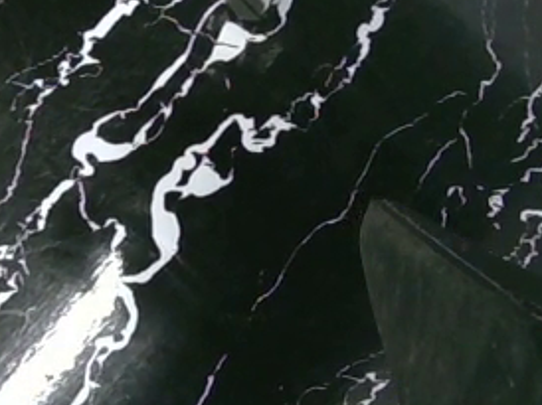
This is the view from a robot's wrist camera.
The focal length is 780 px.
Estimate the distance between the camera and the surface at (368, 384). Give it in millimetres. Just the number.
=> 348
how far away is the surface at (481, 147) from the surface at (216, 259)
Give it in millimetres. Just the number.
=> 125
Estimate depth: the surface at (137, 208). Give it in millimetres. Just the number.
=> 334
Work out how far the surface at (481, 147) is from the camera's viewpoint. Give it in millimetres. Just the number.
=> 354
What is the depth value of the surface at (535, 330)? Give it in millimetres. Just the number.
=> 91
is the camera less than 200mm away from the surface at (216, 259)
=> No.
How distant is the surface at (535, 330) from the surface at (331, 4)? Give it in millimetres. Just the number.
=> 274
